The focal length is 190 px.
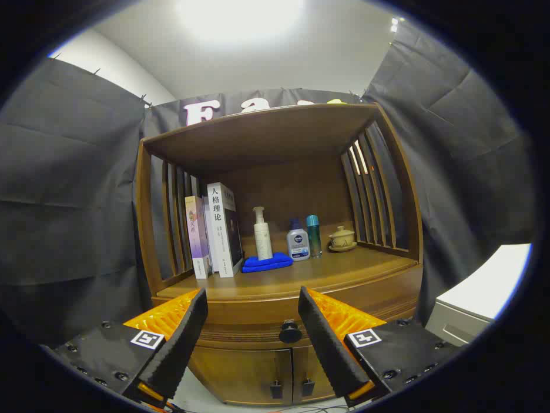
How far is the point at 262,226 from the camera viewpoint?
0.556m

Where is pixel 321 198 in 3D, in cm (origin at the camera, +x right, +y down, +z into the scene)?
(16.7, -3.3, 67.2)

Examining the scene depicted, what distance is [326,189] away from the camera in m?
0.676

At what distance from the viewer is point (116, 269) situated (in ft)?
1.887

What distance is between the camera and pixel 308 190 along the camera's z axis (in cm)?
67.7

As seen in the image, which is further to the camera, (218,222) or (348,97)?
(348,97)

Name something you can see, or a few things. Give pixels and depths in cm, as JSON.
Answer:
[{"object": "slim teal-capped bottle", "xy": [314, 235], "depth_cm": 56.4}, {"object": "saucer", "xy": [342, 249], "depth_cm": 55.5}, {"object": "wooden cabinet", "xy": [281, 301], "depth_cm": 28.4}, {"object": "folded blue cloth", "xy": [266, 262], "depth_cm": 48.3}, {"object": "drawer", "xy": [252, 325], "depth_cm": 27.9}, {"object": "countertop", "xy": [286, 277], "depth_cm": 39.7}]

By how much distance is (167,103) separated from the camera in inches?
41.91

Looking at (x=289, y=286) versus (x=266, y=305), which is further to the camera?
(x=289, y=286)

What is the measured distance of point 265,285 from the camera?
35.8 centimetres

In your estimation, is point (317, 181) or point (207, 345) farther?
point (317, 181)

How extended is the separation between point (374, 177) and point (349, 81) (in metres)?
1.690

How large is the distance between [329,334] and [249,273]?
0.412m

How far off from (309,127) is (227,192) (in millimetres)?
299

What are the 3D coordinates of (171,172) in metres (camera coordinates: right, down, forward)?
(-0.284, -0.112, 0.475)

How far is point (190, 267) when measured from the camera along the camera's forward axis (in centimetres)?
46.5

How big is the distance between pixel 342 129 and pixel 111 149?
1.092 m

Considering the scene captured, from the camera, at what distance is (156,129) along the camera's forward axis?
100.2 cm
